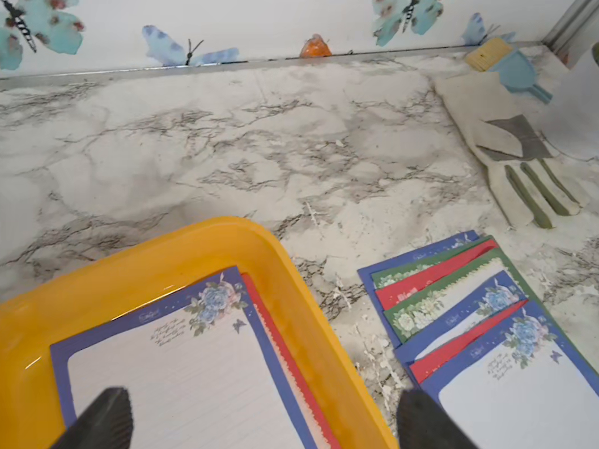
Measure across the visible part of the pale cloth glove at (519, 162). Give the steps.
Real size ≈ 24.6 cm
Edges: (464, 74), (555, 220)
Size in pixels = √((555 - 464)² + (220 - 74)²) = 172 px
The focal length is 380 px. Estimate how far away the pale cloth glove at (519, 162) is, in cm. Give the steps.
Depth = focal length × real size / size in pixels = 380 × 24.6 / 172 = 54.3 cm
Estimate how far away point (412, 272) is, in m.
0.42
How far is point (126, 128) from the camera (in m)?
0.46
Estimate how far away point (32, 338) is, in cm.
29.7
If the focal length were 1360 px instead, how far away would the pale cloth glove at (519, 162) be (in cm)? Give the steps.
Depth = focal length × real size / size in pixels = 1360 × 24.6 / 172 = 194.5 cm
